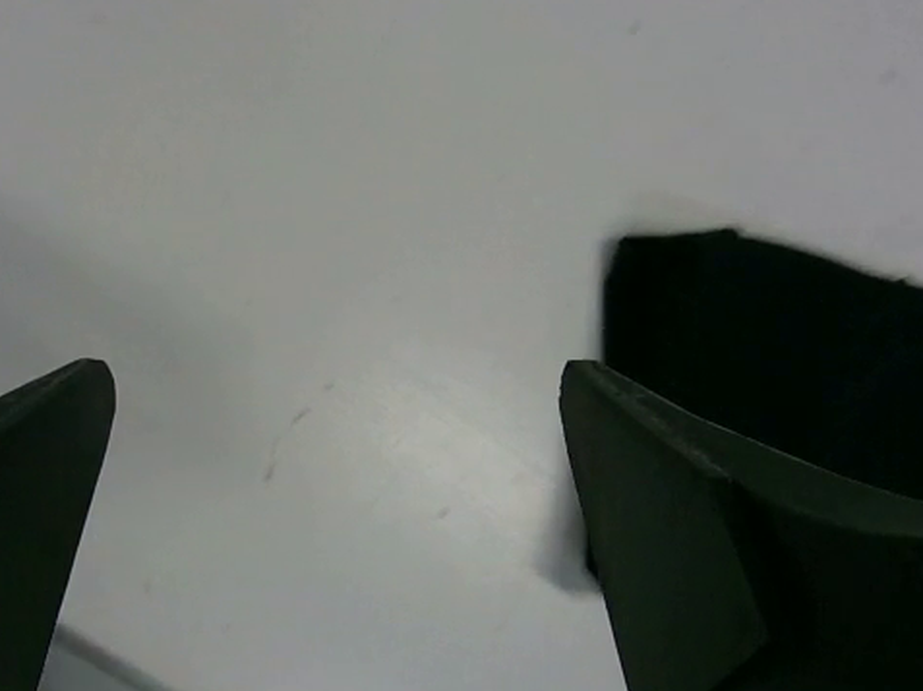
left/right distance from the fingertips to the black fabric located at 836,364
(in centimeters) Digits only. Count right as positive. 28.4
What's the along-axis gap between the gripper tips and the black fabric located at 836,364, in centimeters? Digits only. 16.4
